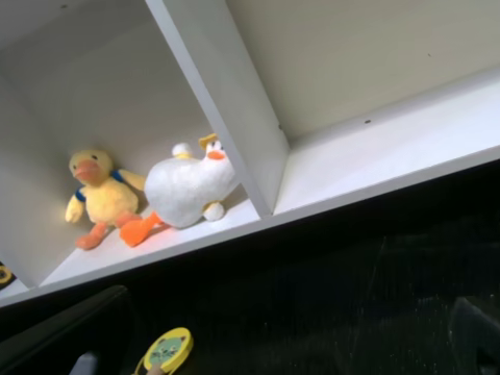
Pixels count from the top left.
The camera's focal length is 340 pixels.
the white goose plush at x=190, y=188 depth along approach from fingertips (mm) = 237
gap fingertips the yellow duck plush at x=97, y=193 (mm) = 447
the white goose plush at x=190, y=188 lateral position vs fingertips (mm) = 115 to the left
